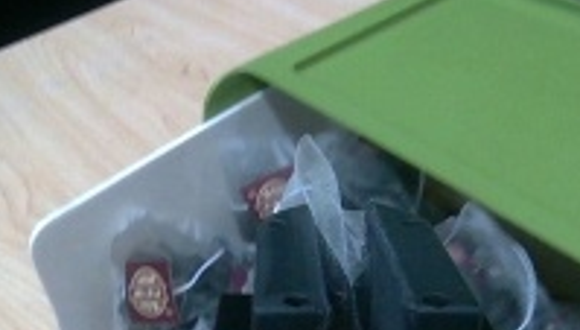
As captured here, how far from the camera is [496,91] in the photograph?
0.683ft

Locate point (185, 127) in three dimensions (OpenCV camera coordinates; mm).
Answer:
(-69, -24, 419)

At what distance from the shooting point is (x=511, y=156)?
180 millimetres

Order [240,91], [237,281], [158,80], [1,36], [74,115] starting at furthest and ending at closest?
[1,36] > [158,80] > [74,115] > [240,91] > [237,281]

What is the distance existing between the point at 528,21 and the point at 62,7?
3.096 feet

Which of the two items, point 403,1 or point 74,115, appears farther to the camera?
point 74,115

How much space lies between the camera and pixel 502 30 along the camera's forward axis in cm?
24.1

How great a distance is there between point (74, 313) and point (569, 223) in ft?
0.494

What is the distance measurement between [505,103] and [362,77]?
4.7 centimetres

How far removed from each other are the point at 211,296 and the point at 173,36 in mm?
360

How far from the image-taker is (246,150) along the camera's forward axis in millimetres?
222

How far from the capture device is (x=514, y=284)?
16.4 centimetres

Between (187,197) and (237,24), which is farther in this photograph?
(237,24)

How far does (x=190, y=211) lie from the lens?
21.7cm

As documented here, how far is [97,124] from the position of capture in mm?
427

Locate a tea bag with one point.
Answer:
[319, 197]

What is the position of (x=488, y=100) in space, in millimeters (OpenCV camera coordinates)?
(62, -20, 204)

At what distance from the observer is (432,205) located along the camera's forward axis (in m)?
0.191

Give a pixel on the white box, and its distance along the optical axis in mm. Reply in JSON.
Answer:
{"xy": [97, 214], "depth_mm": 196}
